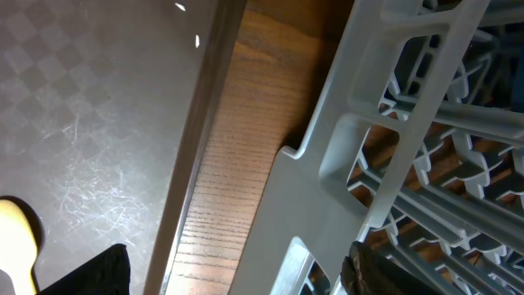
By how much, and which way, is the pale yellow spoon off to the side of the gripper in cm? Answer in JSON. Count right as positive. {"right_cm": -15.0}
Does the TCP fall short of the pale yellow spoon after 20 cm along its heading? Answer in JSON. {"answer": false}
